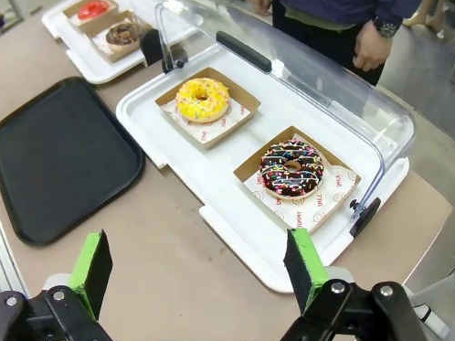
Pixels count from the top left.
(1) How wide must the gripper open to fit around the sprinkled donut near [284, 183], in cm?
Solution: 9.1
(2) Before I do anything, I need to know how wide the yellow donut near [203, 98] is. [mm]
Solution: 90
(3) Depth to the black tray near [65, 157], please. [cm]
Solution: 56.4
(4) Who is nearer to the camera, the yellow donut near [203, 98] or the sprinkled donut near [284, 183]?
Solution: sprinkled donut
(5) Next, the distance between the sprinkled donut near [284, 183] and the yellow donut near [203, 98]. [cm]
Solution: 21.4
